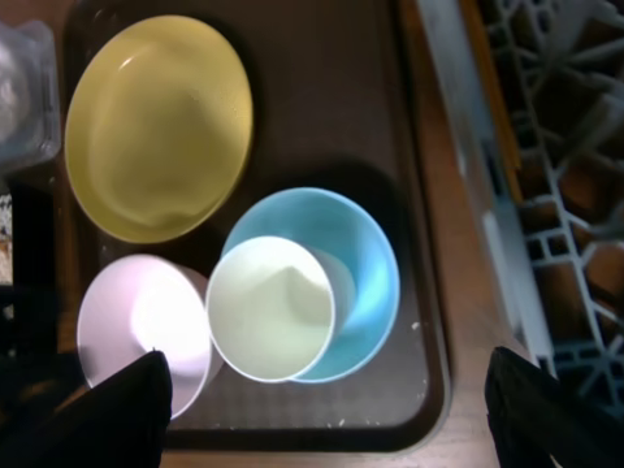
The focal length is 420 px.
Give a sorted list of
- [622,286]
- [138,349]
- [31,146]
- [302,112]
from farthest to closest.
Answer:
1. [31,146]
2. [138,349]
3. [302,112]
4. [622,286]

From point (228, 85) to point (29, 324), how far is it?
21.7cm

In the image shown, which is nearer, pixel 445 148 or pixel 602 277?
pixel 602 277

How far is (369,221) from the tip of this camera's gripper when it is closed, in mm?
165

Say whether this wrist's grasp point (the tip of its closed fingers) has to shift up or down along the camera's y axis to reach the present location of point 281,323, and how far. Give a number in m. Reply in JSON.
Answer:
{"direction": "down", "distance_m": 0.023}

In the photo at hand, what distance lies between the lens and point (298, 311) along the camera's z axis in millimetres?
297

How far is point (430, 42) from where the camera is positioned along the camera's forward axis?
0.26 meters

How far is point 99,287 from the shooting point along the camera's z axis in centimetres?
32.1

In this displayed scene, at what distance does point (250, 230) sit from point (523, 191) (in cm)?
17.4

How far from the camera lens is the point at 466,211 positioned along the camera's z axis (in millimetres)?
275

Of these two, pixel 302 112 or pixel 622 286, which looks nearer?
pixel 622 286

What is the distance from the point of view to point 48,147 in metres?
0.40

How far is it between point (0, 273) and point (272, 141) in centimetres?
30.8

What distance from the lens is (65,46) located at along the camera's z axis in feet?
1.30

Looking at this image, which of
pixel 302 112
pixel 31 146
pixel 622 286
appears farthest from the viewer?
pixel 31 146

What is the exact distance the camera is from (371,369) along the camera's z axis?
11.42 inches

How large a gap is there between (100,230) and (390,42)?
29.0 cm

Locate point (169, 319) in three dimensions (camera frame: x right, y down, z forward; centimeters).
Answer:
(-11.5, 6.9, 34.4)

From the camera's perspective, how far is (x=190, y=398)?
0.975 ft

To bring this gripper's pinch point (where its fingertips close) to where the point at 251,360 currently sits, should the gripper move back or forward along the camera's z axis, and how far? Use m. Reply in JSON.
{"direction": "forward", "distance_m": 0.138}

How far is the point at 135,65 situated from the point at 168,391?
0.35m

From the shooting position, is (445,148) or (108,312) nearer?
(445,148)

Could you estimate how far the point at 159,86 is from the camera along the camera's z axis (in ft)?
1.18

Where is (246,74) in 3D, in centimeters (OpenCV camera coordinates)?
(-4.9, -12.0, 31.8)

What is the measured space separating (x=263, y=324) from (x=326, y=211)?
85 millimetres

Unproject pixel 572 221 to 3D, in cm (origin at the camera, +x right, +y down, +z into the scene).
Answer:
(14.9, -0.7, 23.7)

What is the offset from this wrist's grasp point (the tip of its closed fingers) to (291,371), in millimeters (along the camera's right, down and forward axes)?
(-12, 38, 128)
